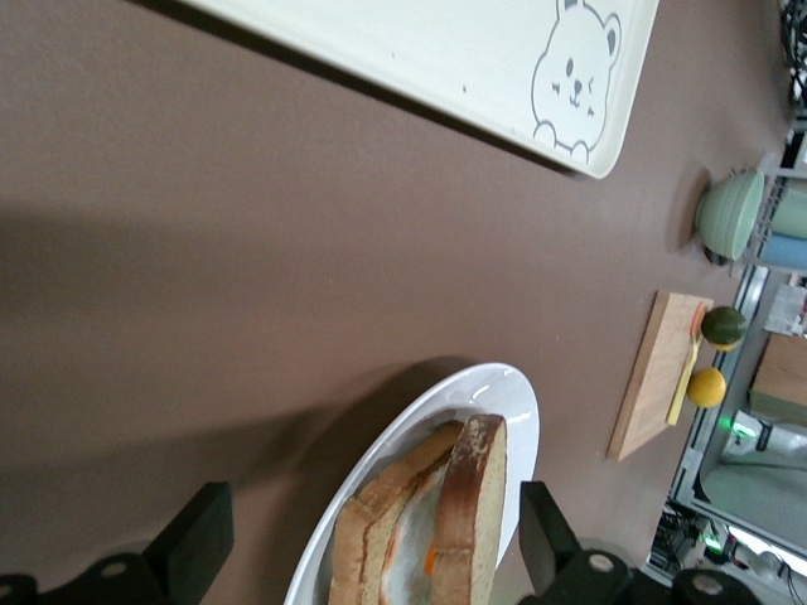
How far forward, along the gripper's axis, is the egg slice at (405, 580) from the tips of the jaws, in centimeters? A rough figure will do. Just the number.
8
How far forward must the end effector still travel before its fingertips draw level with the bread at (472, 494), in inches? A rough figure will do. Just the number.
2
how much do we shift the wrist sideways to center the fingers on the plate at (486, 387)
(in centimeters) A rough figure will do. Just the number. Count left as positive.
-6
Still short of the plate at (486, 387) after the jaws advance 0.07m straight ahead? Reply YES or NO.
YES
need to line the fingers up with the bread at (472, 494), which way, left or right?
right
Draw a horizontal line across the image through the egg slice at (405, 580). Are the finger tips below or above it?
above
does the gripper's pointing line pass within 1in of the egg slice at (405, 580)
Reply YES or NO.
NO
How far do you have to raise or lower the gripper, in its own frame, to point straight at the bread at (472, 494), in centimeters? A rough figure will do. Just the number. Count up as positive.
-3
